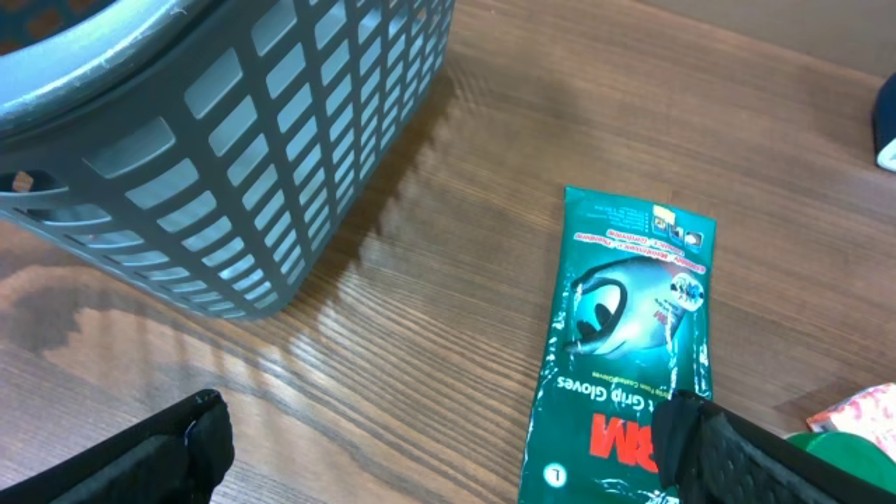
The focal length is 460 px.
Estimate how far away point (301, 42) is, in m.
0.197
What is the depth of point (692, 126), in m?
0.491
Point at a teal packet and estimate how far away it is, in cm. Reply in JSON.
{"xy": [626, 347], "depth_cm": 35.6}
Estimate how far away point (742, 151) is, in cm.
47.9
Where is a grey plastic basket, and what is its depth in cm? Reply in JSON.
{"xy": [188, 168], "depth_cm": 16.9}
